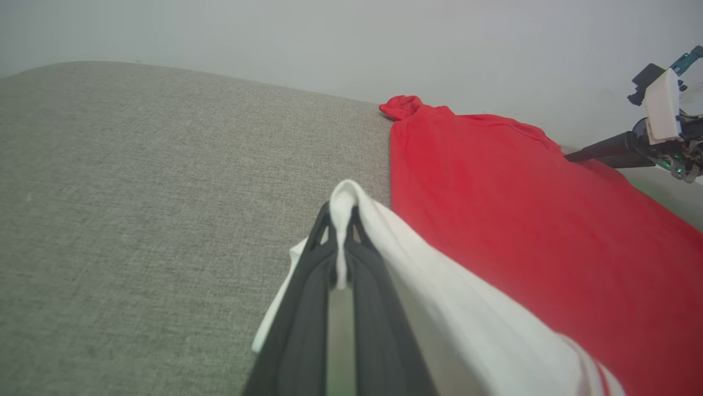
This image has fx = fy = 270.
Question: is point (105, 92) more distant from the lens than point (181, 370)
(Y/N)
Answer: Y

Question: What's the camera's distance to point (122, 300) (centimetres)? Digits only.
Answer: 11.7

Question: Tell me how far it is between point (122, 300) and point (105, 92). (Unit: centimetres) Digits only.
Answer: 23.2

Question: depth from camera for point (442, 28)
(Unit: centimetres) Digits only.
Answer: 45.6

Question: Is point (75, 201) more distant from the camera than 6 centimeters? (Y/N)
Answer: Y

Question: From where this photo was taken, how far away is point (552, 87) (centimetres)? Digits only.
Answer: 52.2

